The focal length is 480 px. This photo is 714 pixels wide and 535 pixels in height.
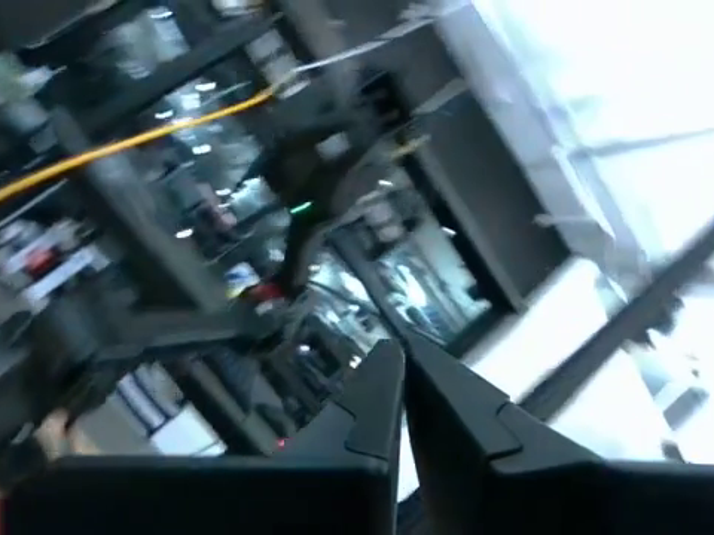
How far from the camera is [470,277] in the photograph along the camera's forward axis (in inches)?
142.72

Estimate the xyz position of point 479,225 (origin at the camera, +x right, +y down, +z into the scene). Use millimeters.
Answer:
(855, -295, 3385)

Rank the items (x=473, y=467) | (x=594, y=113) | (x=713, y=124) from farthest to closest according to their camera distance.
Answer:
(x=594, y=113) → (x=713, y=124) → (x=473, y=467)

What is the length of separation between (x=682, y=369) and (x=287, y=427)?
3117 millimetres

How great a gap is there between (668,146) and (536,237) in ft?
3.437

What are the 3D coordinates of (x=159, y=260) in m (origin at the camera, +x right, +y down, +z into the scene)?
(-0.347, -0.012, 0.840)

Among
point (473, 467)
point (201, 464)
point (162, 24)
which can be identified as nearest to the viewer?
point (201, 464)

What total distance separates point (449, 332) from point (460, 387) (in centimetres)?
363.4

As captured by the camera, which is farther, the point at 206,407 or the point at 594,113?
the point at 594,113

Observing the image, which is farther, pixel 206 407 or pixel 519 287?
pixel 519 287

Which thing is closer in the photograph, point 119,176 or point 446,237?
point 119,176

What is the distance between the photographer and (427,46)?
127.97 inches

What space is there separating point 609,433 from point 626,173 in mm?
1616

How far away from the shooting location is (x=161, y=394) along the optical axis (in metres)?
2.939

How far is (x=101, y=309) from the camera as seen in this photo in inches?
17.93

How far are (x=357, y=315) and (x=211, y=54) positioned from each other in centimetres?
298.6

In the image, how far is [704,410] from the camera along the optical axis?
3134 millimetres

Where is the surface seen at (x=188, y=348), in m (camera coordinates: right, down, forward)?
(-0.190, 0.091, 0.536)

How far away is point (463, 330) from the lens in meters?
3.606

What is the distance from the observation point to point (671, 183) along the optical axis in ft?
8.850

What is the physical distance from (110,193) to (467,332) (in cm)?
308.7

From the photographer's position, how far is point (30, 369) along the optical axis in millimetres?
424

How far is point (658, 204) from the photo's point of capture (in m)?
2.823
